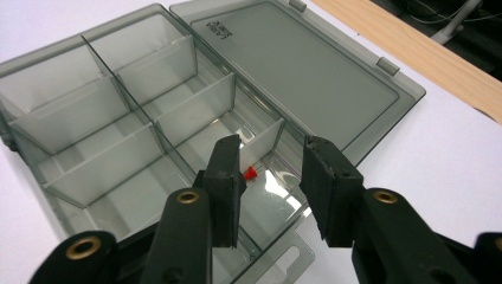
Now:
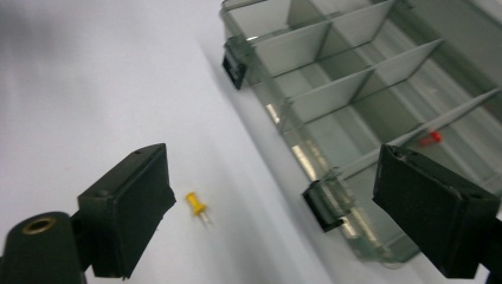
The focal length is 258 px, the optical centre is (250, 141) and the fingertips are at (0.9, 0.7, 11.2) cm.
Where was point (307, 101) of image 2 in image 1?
[83, 175]
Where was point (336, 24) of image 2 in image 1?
[124, 75]
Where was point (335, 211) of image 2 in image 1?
out of view
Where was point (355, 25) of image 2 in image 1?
[157, 68]
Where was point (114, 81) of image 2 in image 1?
out of view
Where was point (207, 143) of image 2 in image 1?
out of view
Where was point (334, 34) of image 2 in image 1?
[126, 86]
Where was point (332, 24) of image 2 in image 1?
[118, 76]
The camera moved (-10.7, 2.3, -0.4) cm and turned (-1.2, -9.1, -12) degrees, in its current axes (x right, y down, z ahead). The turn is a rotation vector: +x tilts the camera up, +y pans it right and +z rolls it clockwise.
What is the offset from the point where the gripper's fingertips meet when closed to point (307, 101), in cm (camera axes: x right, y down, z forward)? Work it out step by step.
Match in image 1: (83, 175)
Lens distortion: small
With the camera's turn undone = (83, 175) rotated by (1.2, 9.1, 12) degrees = (134, 139)
Shift in x = 134 − 307 = -173 px
Pixels from centre = 134 − 250 = -116 px
Depth = (focal length × move right − pixels from centre × move ahead) / shift = (258 × (-10.7) − (-116) × (-0.4)) / (-173) = (-2760.6 − 46.4) / (-173) = -2807 / (-173) = 16.2 cm
Right of the camera = (x − centre x) × depth / focal length = (307 − 250) × 16.2 / 258 = 3.6 cm
Down from the camera = (y − centre y) × depth / focal length = (101 − 141) × 16.2 / 258 = -2.5 cm
From the fingertips = (right, down, depth) − fingertips = (3.6, -2.5, 16.2) − (0.9, 0.7, 11.2) = (2.7, -3.2, 5.0) cm
Between the fingers? no
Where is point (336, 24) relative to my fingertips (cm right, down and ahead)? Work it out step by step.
Match in image 1: (124, 75)
Lens distortion: small
With the camera's turn undone = (124, 75) rotated by (1.2, 9.1, 12) degrees = (186, 54)
Shift in x = 186 − 336 = -150 px
Pixels from centre = 186 − 250 = -64 px
Depth = (focal length × move right − pixels from centre × move ahead) / shift = (258 × (-10.7) − (-64) × (-0.4)) / (-150) = (-2760.6 − 25.6) / (-150) = -2786.2 / (-150) = 18.6 cm
Right of the camera = (x − centre x) × depth / focal length = (336 − 250) × 18.6 / 258 = 6.2 cm
Down from the camera = (y − centre y) × depth / focal length = (24 − 141) × 18.6 / 258 = -8.4 cm
From the fingertips = (right, down, depth) − fingertips = (6.2, -8.4, 18.6) − (0.9, 0.7, 11.2) = (5.3, -9.1, 7.4) cm
Between the fingers? no
